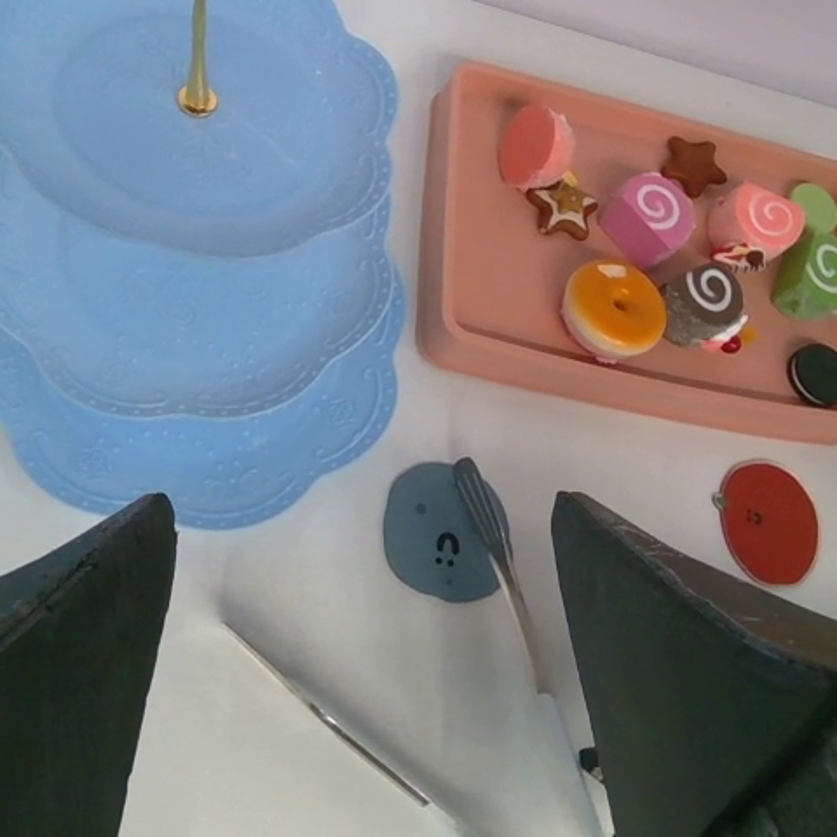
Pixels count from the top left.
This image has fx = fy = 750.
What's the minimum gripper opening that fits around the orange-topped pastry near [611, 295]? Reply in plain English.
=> The width across the orange-topped pastry near [611, 295] works out to 70 mm.
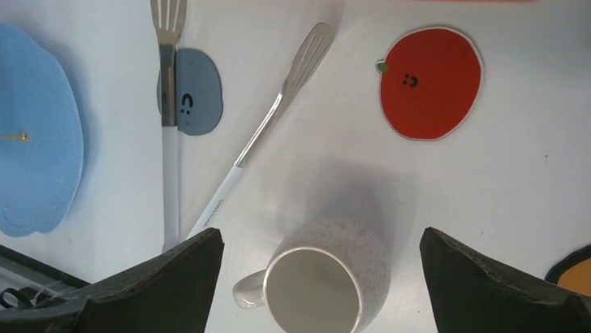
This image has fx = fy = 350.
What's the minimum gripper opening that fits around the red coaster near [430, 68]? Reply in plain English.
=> The width across the red coaster near [430, 68] works out to 79 mm.
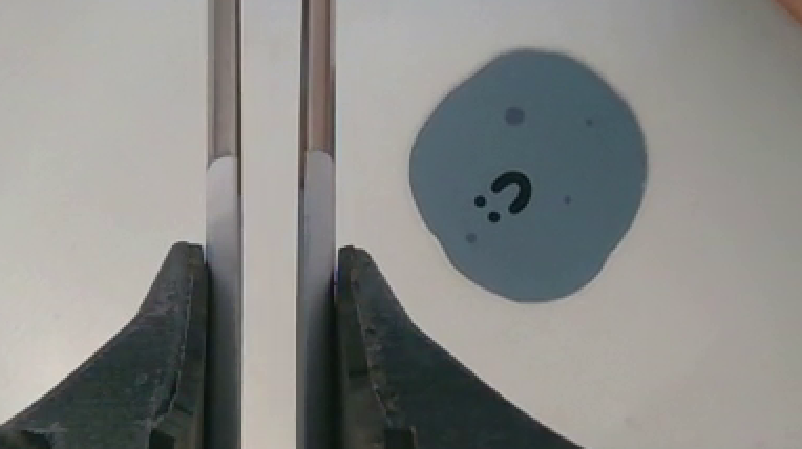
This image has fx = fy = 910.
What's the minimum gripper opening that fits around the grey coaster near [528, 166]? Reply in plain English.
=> The width across the grey coaster near [528, 166] works out to 84 mm.
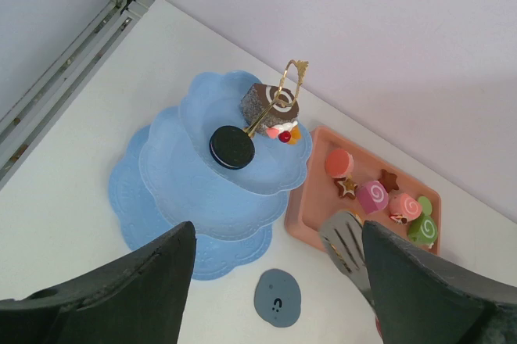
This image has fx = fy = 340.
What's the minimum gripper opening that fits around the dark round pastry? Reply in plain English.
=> The width across the dark round pastry works out to 46 mm.
